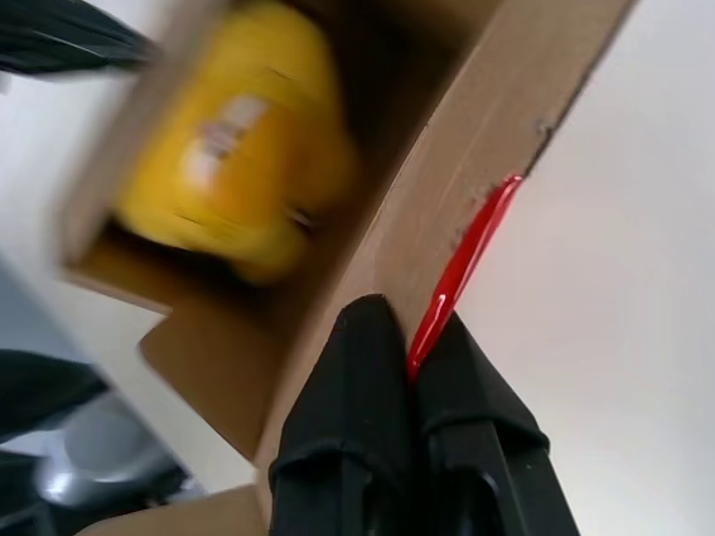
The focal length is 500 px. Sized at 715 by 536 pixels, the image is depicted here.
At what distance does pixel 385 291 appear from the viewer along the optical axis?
85 mm

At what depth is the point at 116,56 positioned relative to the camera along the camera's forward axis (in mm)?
140

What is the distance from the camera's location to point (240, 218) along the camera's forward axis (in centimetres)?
16.6

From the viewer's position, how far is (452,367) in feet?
0.207

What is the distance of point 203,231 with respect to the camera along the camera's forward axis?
167 millimetres

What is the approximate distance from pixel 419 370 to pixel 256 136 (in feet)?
0.384

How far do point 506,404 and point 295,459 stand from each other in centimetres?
2.6

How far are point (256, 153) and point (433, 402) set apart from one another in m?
0.122

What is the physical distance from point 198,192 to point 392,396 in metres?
0.118

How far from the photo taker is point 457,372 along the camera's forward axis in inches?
2.46

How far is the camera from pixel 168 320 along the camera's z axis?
0.170 meters

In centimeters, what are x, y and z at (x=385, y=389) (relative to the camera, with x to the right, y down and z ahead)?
(0.4, 1.5, 6.2)

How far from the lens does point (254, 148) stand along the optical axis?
16.0cm

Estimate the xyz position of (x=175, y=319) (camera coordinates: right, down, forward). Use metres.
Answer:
(-0.062, 0.018, 0.172)

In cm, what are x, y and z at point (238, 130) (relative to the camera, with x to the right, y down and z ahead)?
(-3.7, -4.4, 15.8)

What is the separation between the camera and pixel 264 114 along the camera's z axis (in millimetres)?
161
